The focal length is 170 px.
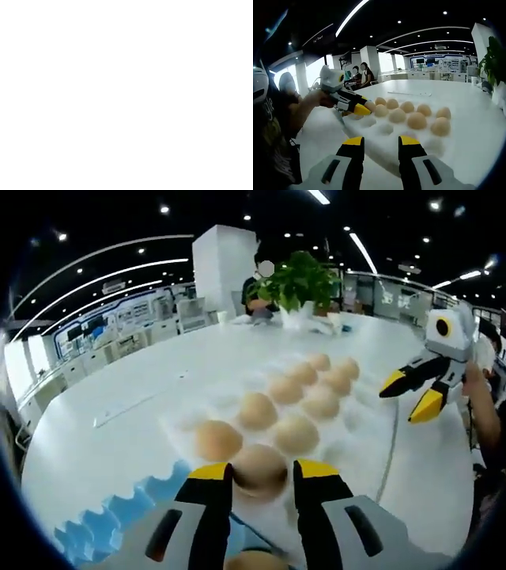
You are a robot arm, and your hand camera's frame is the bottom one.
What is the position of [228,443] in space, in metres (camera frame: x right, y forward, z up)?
(-0.026, 0.136, -0.051)

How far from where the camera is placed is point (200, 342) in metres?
0.630

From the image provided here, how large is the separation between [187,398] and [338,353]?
374mm

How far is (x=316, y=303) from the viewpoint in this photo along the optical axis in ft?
1.908

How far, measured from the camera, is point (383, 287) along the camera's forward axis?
381.1 cm

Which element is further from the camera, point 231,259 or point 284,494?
point 231,259

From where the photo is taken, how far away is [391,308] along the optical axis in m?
3.951

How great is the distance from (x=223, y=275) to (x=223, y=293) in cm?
38.2

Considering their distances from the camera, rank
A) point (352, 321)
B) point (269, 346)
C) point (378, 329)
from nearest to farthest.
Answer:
point (269, 346) → point (378, 329) → point (352, 321)

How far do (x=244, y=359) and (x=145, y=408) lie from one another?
0.258 metres

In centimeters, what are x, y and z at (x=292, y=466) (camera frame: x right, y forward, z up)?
(2.7, 12.3, -6.6)

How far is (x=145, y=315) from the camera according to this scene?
4.609 meters

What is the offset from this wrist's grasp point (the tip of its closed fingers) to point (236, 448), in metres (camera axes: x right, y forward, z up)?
(-0.018, 0.014, -0.006)

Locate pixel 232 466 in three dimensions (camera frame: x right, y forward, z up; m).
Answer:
(-0.019, 0.109, -0.059)

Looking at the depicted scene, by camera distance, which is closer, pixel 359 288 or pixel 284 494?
pixel 284 494

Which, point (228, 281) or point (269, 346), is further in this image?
point (228, 281)

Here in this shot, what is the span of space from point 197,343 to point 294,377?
528 millimetres

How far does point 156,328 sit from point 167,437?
8.201 ft

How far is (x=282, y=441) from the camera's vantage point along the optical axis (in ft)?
0.447

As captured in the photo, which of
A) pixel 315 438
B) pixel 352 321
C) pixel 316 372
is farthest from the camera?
pixel 352 321

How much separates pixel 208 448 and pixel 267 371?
173 millimetres

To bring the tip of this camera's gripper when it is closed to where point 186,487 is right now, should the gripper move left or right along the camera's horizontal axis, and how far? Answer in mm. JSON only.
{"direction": "left", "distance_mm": 38}

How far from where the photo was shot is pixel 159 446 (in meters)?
0.182

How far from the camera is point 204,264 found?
2.626 metres

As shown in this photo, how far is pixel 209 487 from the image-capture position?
0.254ft

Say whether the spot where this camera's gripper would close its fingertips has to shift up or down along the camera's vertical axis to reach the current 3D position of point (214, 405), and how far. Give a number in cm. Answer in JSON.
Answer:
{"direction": "up", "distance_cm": 2.3}

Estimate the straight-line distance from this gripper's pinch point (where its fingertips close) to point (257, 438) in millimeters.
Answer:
27
